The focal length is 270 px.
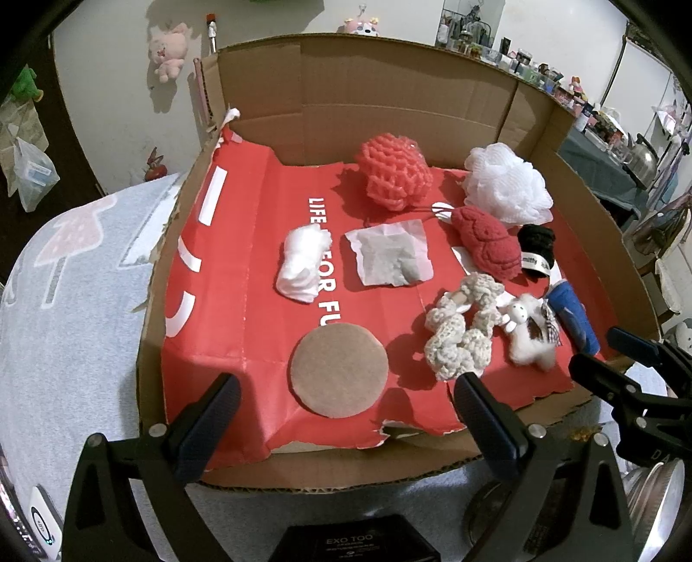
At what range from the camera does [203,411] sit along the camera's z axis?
2.95 inches

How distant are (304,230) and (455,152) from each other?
20.2 cm

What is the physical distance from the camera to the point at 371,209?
214 mm

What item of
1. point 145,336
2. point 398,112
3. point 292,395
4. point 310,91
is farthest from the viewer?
point 398,112

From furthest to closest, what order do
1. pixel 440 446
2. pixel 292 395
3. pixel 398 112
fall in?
pixel 398 112, pixel 292 395, pixel 440 446

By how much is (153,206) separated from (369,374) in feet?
0.84

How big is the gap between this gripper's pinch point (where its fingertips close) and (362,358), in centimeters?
1.6

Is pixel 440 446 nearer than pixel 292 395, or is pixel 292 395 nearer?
pixel 440 446

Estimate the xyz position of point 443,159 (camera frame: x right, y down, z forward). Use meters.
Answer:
(0.108, -0.156, 0.250)

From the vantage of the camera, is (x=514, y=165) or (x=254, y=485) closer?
(x=254, y=485)

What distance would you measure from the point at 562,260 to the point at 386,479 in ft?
0.89

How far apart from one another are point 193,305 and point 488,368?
183 mm

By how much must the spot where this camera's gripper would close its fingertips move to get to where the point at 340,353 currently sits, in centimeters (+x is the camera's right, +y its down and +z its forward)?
(-0.3, -0.6, 1.3)

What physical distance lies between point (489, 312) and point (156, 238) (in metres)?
0.27

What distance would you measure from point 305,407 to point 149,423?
0.08 meters

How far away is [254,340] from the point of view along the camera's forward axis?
143 millimetres

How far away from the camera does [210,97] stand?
0.442 feet

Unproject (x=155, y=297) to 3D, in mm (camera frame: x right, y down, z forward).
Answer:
(-84, -1, 94)

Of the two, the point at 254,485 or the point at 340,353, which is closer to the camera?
the point at 254,485

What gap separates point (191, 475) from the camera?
5.8cm

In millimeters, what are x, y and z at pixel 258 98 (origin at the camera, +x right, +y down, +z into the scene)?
(-75, -172, 168)

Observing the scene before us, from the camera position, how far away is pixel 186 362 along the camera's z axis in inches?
4.36

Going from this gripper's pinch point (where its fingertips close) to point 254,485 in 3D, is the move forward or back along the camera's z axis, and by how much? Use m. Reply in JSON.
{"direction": "back", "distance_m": 0.046}

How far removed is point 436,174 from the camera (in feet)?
0.83

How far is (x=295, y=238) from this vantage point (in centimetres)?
16.7

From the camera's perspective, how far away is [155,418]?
75 mm

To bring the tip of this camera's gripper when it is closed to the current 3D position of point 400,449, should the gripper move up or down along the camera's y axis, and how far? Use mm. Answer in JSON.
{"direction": "down", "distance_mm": 38}
